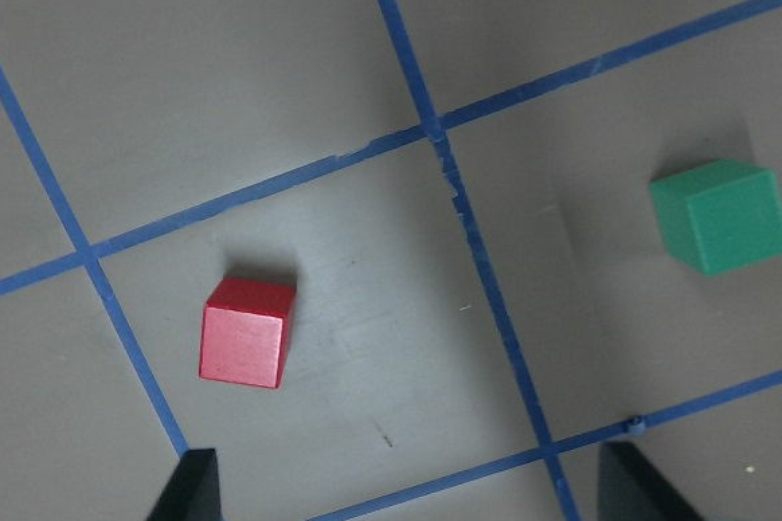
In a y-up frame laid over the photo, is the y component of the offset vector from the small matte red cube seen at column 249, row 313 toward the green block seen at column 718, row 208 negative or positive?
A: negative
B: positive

B

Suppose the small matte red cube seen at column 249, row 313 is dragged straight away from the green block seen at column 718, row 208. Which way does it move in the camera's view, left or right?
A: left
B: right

A

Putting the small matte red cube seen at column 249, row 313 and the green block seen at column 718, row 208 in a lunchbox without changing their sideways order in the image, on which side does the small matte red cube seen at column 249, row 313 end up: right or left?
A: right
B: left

B

